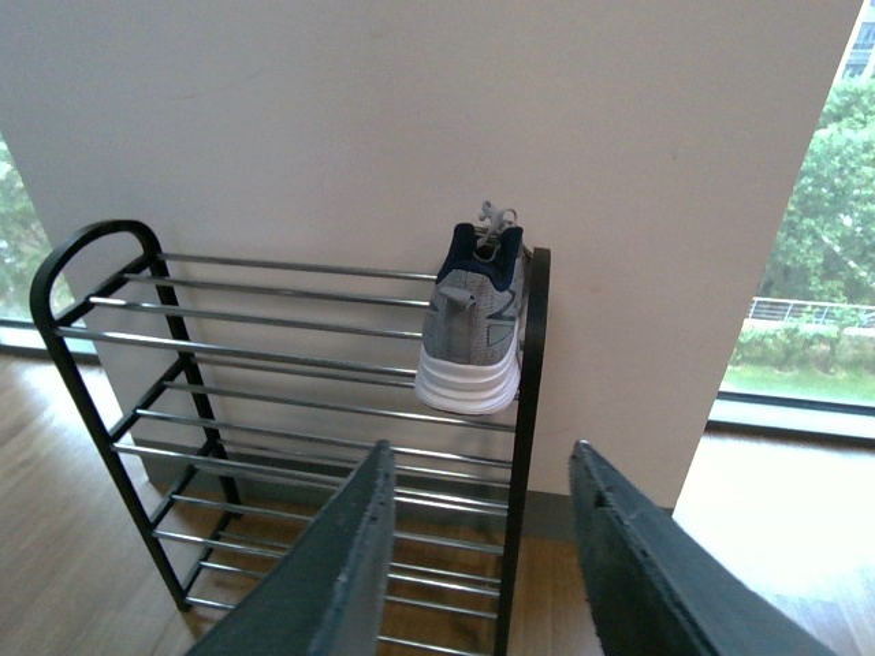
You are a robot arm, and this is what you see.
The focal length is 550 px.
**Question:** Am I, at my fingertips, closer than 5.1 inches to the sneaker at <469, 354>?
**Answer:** No.

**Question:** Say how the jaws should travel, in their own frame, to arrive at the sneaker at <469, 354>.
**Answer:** 0.5 inches to the right, then 5.3 inches down, then 9.8 inches forward.

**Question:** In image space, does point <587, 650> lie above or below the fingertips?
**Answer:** Below.

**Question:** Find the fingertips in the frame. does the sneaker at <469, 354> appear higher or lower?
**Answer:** Higher.

